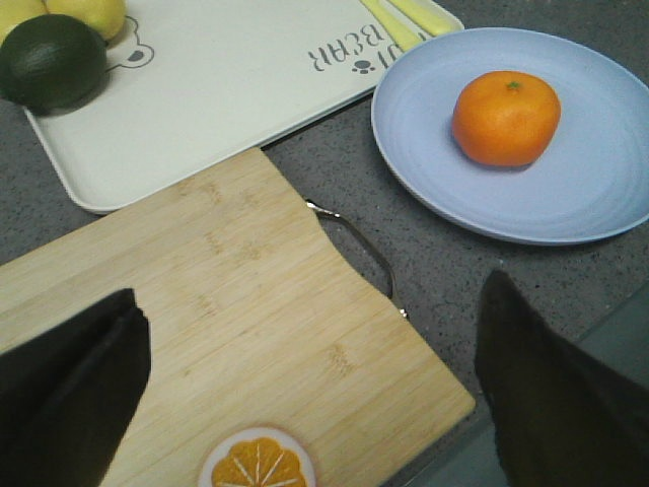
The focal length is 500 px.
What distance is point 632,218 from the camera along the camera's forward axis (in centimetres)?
33.7

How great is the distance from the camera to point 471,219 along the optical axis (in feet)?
1.167

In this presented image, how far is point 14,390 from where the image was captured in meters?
0.066

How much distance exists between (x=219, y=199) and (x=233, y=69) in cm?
15.9

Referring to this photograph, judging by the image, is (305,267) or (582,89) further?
(582,89)

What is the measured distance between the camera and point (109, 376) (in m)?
0.086

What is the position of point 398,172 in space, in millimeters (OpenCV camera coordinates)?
(51, -34, 348)

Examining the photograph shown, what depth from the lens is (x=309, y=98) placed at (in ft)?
1.418

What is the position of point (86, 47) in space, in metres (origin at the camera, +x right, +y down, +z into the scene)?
(-0.189, -0.138, 0.397)

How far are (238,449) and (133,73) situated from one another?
34.2cm

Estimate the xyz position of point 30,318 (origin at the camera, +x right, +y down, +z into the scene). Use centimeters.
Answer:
(-17.8, 5.9, 30.3)

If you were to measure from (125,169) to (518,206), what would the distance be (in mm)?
299

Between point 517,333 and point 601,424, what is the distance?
0.077ft

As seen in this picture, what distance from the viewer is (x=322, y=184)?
0.383 meters

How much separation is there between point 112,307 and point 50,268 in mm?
269

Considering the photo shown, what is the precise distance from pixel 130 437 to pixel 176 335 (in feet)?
0.191

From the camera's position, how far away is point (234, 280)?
1.040ft

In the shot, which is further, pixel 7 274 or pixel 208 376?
pixel 7 274

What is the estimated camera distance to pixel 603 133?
0.405m

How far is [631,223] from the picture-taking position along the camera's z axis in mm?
324

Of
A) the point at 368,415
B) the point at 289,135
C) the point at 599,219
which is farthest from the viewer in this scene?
the point at 289,135

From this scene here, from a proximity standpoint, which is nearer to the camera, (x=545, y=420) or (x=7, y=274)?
(x=545, y=420)

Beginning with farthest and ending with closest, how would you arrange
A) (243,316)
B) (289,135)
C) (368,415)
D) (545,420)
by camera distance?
(289,135) → (243,316) → (368,415) → (545,420)
